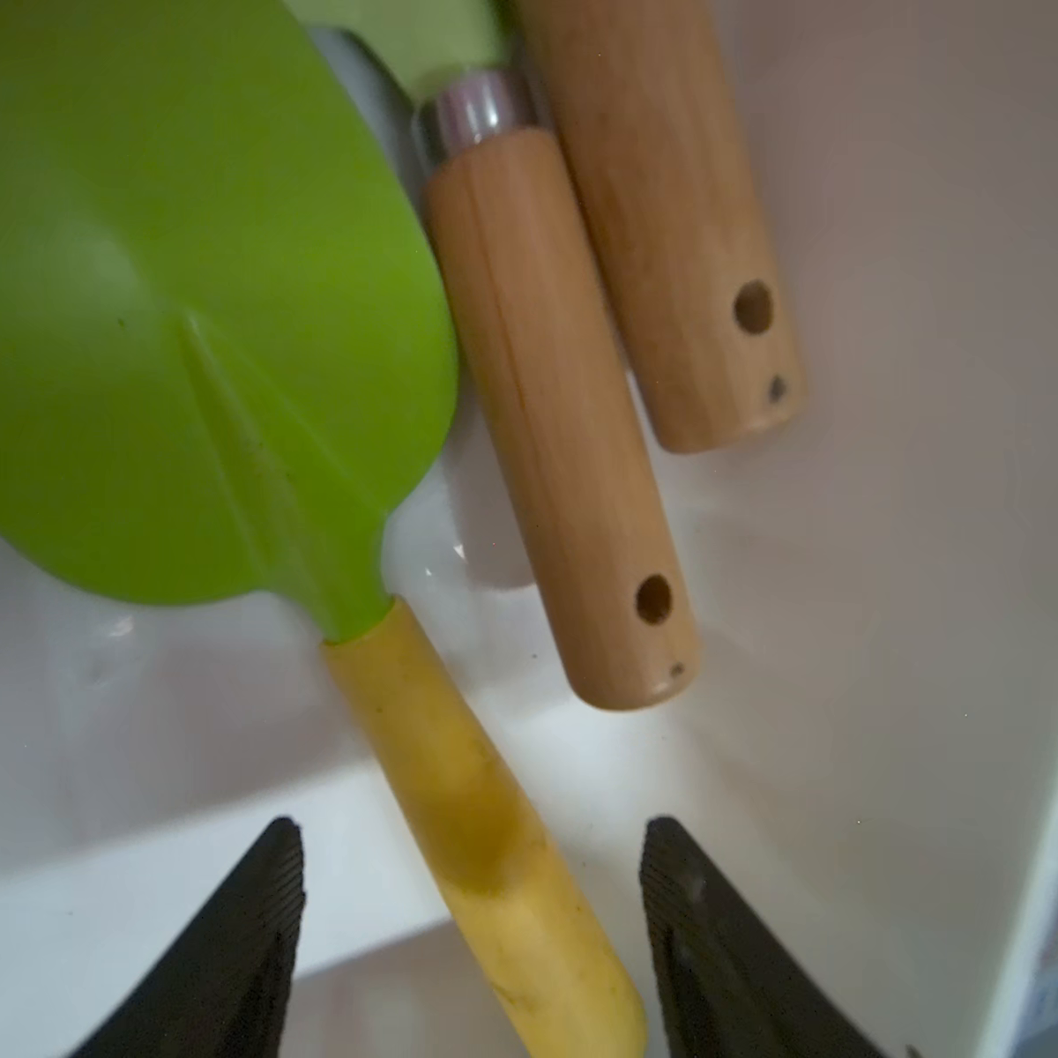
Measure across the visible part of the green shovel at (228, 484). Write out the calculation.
True size ≈ 6.8 cm
Edges: (75, 585), (454, 336)
Size in pixels = √((454 - 75)² + (585 - 336)²) = 453 px
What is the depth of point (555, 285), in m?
0.08
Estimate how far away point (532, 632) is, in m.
0.12
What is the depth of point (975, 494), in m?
0.07
